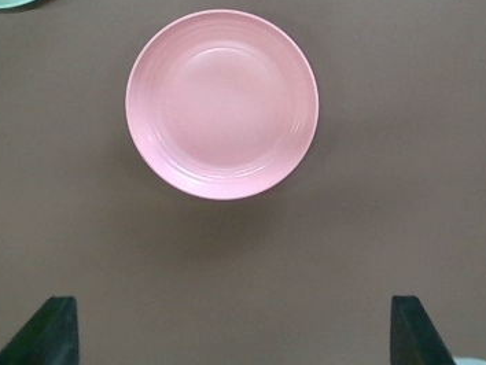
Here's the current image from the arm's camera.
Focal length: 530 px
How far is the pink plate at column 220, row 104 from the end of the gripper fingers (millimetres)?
409 millimetres

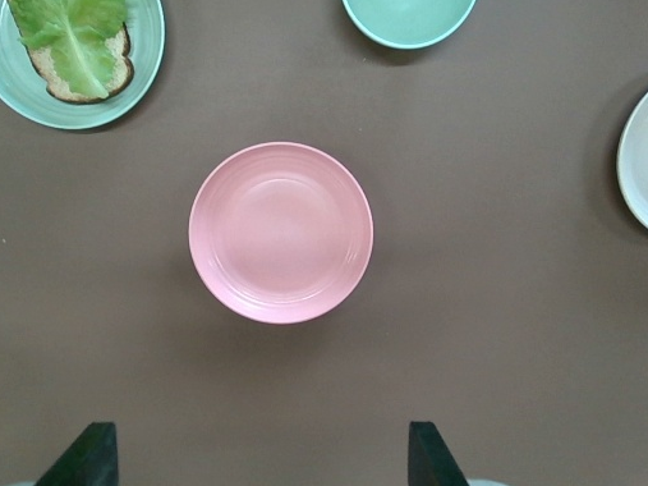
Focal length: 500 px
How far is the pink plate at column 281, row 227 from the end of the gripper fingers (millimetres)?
395 millimetres

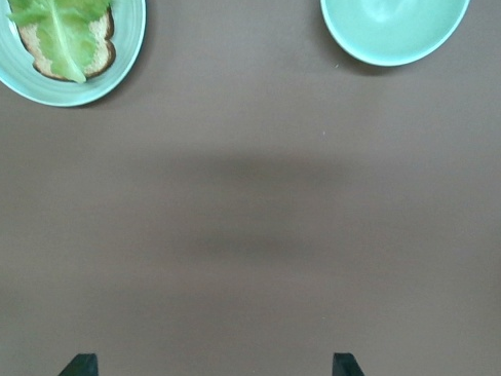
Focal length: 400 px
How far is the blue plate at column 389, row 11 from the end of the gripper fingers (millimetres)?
391 millimetres

